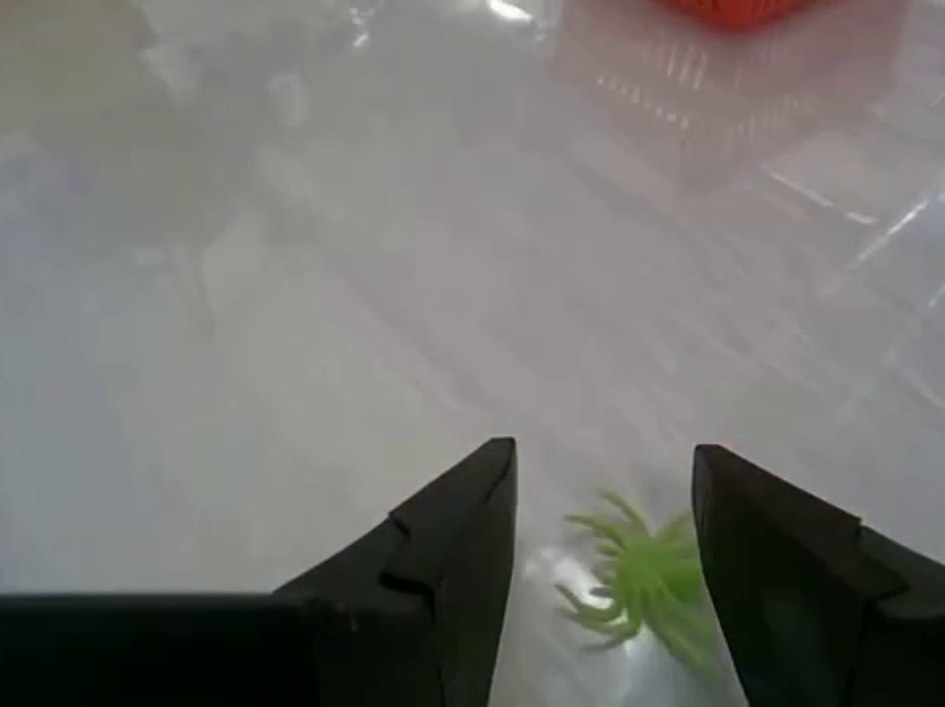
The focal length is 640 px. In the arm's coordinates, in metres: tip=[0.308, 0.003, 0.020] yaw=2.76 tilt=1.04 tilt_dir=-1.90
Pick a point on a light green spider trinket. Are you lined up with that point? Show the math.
Light green spider trinket: pixel (647, 587)
Spot straight below the gripper: (616, 517)
Offset right in the image ≈ 0.004 m
Offset up in the image ≈ -0.013 m
Image right, in the arm's axes = (cos(yaw), sin(yaw)) = (cos(2.76), sin(2.76)) = (-0.928, 0.372)
Image up, in the arm's axes = (-sin(yaw), cos(yaw)) = (-0.372, -0.928)
Move = offset right * image right + offset up * image up = 0.004 * (-0.928, 0.372) + (-0.013) * (-0.372, -0.928) = (0.001, 0.014) m
Target = tip + move = (0.308, 0.003) + (0.001, 0.014) = (0.309, 0.017) m
Distance to move = sqrt(0.001^2 + 0.014^2) = 0.014 m
Lined up (within 0.02 m)? 0.014 < 0.02, so yes
